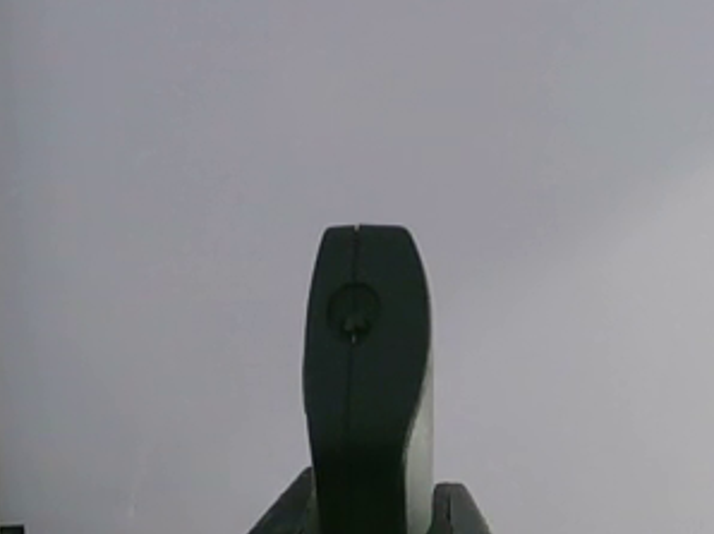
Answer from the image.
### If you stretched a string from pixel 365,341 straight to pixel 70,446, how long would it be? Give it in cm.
76.5 cm

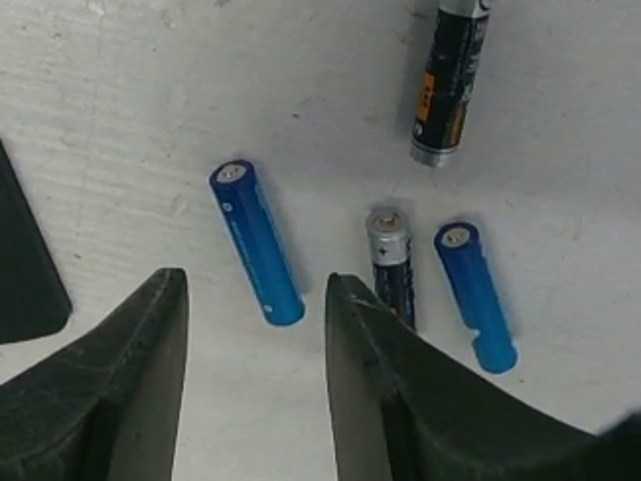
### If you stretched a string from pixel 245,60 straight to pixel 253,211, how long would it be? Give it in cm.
3.4 cm

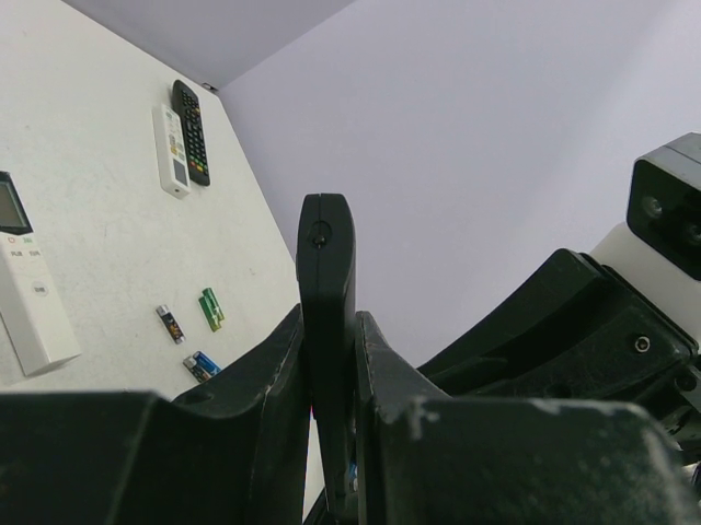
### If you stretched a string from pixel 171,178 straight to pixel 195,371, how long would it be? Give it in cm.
24.9 cm

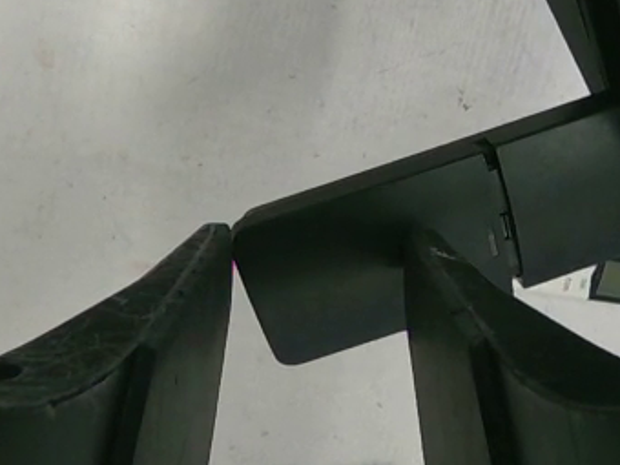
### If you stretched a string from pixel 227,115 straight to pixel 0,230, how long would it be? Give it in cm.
10.8 cm

